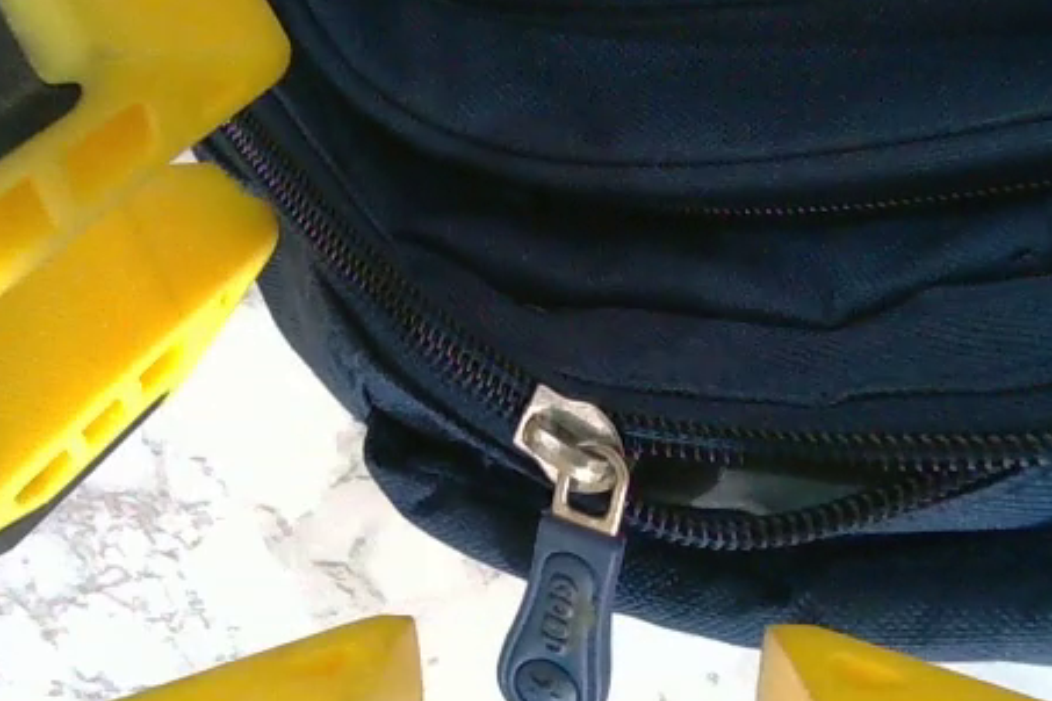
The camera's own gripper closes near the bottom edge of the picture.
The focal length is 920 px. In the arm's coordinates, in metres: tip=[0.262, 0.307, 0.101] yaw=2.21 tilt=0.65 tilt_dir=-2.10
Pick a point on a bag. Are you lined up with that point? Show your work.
Bag: at (790, 156)
Going straight down, the gripper lands at: (685, 600)
Gap right in the picture ≈ 0.019 m
Gap up in the picture ≈ 0.063 m
Picture right, in the arm's axes = (cos(yaw), sin(yaw)) = (cos(2.21), sin(2.21)) = (-0.597, 0.803)
Picture up, in the arm's axes = (-sin(yaw), cos(yaw)) = (-0.803, -0.597)
Move = gap right × picture right + gap up × picture up = 0.019 × (-0.597, 0.803) + 0.063 × (-0.803, -0.597) = (-0.062, -0.022) m
Goal = tip + move = (0.262, 0.307) + (-0.062, -0.022) = (0.200, 0.285) m
Distance to move = √((-0.062)² + (-0.022)²) = 0.066 m
Lined up (within 0.02 m)? 0.066 ≥ 0.02, so no
